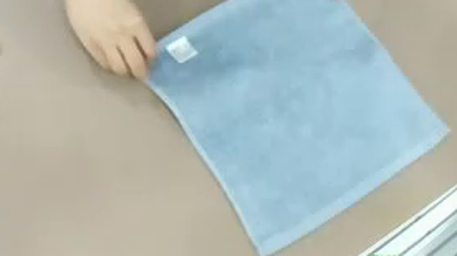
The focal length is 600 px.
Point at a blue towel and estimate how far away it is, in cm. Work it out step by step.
Pixel: (288, 98)
Edges: (230, 0), (357, 199)
Span in pixels = sqrt((357 - 230)^2 + (199 - 0)^2) = 236 px
Real span ≈ 34.3 cm
Depth = focal length * real span / span in pixels = 600 * 34.3 / 236 = 87.2 cm
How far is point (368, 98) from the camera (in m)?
0.848
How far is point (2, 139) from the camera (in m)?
0.770
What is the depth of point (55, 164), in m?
0.764
